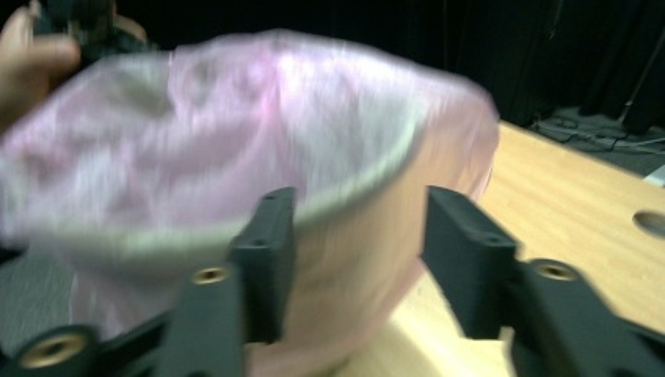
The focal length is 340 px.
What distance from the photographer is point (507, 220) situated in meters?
0.397

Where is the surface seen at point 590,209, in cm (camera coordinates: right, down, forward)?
(30.9, 2.6, 40.5)

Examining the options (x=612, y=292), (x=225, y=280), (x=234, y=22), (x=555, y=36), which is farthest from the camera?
(x=555, y=36)

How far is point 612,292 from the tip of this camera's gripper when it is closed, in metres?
0.336

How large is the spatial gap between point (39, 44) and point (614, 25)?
2.288m

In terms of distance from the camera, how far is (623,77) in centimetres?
175.9

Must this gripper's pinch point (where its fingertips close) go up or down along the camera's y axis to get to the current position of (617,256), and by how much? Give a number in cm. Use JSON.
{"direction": "down", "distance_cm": 6.4}

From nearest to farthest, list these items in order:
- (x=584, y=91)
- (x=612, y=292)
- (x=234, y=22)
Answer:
1. (x=612, y=292)
2. (x=234, y=22)
3. (x=584, y=91)

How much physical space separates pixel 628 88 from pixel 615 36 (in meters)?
0.276

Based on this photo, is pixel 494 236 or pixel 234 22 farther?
pixel 234 22

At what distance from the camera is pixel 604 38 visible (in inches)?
68.65

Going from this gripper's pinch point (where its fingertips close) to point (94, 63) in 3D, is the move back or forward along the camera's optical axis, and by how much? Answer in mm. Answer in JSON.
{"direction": "forward", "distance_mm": 163}

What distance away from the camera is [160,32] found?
1.173 metres

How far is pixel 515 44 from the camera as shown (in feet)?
4.860

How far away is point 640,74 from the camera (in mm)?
1699

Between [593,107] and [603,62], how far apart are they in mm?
249

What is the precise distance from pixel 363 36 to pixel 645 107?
145.5 cm

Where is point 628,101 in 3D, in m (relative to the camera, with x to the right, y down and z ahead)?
(1.560, -0.458, 1.783)

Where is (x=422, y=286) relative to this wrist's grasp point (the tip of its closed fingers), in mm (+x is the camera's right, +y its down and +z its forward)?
(79, 89, 218)

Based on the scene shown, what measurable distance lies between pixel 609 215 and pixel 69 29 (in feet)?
1.871

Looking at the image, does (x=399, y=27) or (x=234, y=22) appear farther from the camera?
(x=399, y=27)

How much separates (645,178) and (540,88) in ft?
1.943

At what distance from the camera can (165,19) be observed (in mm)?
1165

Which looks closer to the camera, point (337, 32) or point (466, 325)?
point (466, 325)

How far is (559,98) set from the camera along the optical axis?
187.8 centimetres

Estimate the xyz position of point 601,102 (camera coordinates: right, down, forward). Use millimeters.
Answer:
(1509, -478, 1894)

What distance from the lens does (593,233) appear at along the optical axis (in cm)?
37.6
